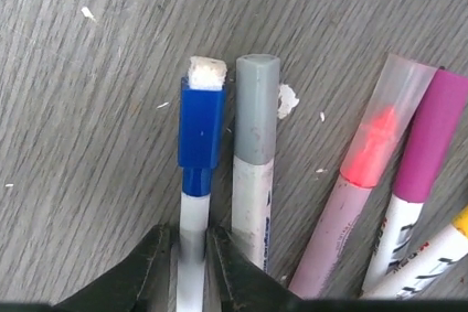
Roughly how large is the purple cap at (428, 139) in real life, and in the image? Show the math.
Actual size ≈ 4.0 cm
Edges: (404, 200), (454, 74)
Apparent size = √((454 - 404)² + (200 - 74)²) = 136 px
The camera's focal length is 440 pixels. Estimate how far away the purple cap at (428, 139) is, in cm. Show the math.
Depth = focal length × actual size / apparent size = 440 × 4.0 / 136 = 12.9 cm
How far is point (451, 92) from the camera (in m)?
0.121
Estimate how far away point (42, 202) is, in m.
0.144
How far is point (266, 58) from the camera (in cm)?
12.0
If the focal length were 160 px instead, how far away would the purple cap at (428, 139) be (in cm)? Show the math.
Depth = focal length × actual size / apparent size = 160 × 4.0 / 136 = 4.7 cm
